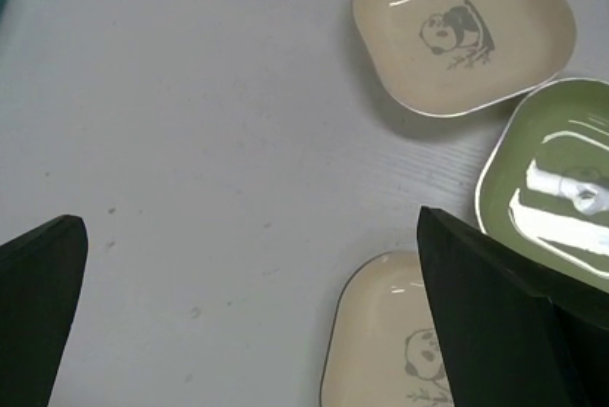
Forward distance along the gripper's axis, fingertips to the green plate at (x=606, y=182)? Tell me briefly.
About 0.155 meters along the axis.
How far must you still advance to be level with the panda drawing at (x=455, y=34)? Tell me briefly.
The panda drawing at (x=455, y=34): 0.279 meters.
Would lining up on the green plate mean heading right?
Yes.
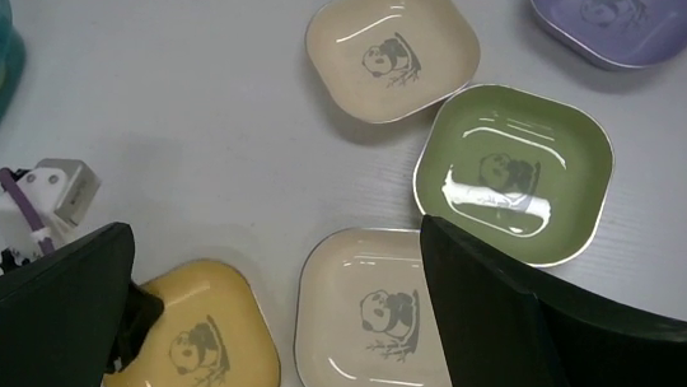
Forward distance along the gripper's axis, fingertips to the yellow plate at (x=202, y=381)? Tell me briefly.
About 0.049 meters along the axis.
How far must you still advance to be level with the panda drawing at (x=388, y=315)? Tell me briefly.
The panda drawing at (x=388, y=315): 0.091 meters.
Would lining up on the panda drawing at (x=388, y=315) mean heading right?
Yes.
